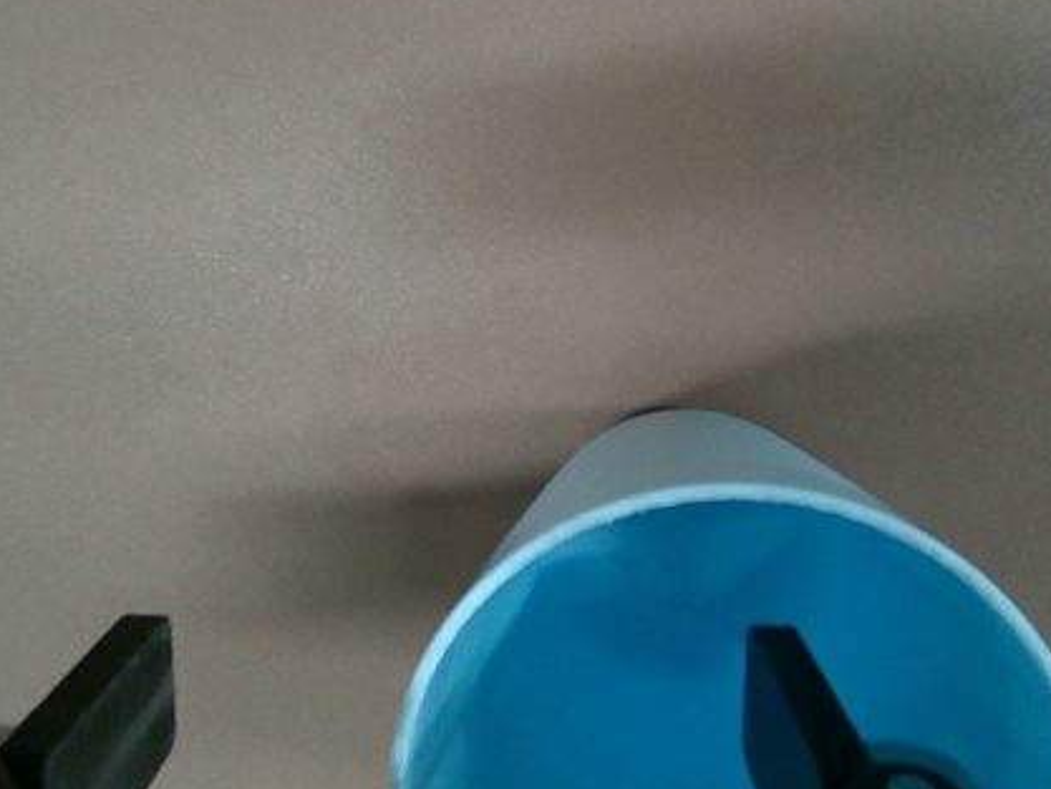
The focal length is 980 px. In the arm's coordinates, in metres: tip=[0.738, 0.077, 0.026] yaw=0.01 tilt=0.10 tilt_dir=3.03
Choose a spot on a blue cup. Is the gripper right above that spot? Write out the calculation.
Blue cup: at (568, 762)
Going straight down, the gripper lands at: (460, 670)
Gap right in the image: about 0.018 m
Gap up in the image: about -0.013 m
Image right, in the arm's axes = (cos(yaw), sin(yaw)) = (cos(0.01), sin(0.01)) = (1.000, 0.010)
Image up, in the arm's axes = (-sin(yaw), cos(yaw)) = (-0.010, 1.000)
Move = gap right * image right + gap up * image up = 0.018 * (1.000, 0.010) + (-0.013) * (-0.010, 1.000) = (0.018, -0.013) m
New position = tip + move = (0.738, 0.077) + (0.018, -0.013) = (0.756, 0.064) m
Length of the move = sqrt(0.018^2 + (-0.013)^2) = 0.022 m
Lined up (within 0.02 m)? 0.022 >= 0.02, so no
